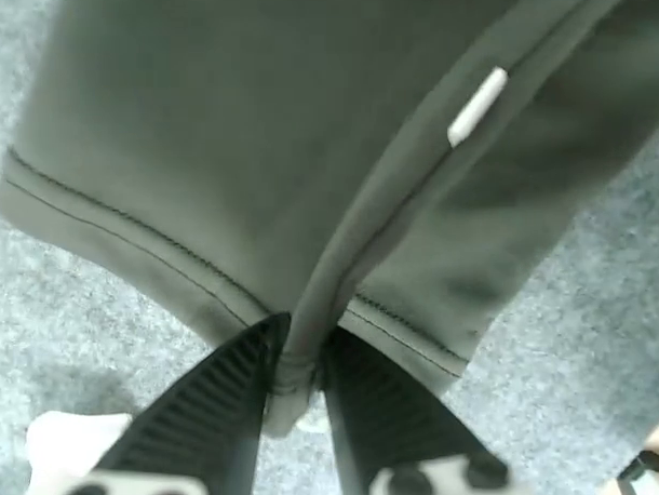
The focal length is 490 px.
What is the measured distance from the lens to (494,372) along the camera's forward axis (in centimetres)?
19.0

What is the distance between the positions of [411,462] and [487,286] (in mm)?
87

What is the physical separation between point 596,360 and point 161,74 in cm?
18.1

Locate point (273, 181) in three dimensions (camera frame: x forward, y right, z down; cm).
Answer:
(14.7, -1.7, -2.0)

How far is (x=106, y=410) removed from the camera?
19.6 cm

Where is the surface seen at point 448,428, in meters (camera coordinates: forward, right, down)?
(0.090, 0.022, 0.033)

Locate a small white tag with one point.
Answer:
(478, 105)

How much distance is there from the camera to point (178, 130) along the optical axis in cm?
14.1

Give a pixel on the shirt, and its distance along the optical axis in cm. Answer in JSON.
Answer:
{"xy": [252, 146], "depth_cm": 14.3}

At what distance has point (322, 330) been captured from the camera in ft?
0.42

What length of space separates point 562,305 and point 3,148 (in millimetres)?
197

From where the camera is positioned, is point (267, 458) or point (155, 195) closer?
point (155, 195)

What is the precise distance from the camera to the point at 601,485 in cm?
20.6

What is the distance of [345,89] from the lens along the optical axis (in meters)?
0.14

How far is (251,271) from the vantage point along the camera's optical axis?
15.8 cm

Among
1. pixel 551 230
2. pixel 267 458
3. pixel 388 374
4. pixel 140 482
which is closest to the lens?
pixel 140 482

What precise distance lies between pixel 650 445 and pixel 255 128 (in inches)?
7.94

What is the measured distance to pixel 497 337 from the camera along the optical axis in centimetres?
18.4

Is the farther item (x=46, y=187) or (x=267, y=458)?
(x=267, y=458)
